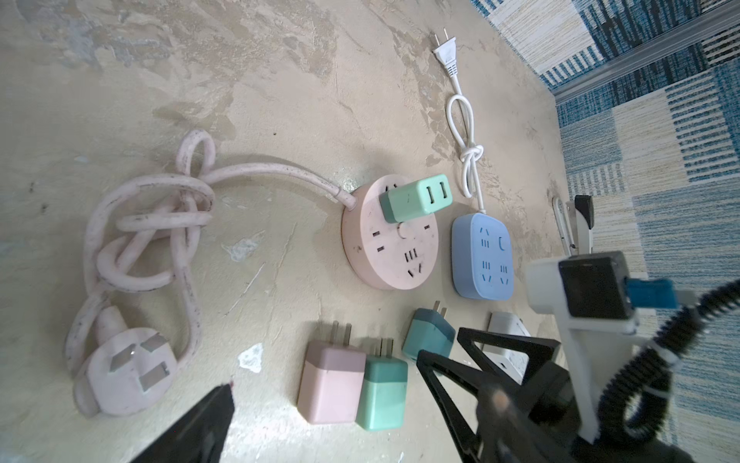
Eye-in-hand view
Sliding the teal charger located at (430, 335) over to the green plug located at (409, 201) would move it in the image in this vertical direction: up.
Vertical direction in the photo, the teal charger located at (430, 335) to the green charger located at (381, 409): down.
Along the image's vertical axis, the green plug is displaced from the pink charger located at (332, 377) in this direction: up.
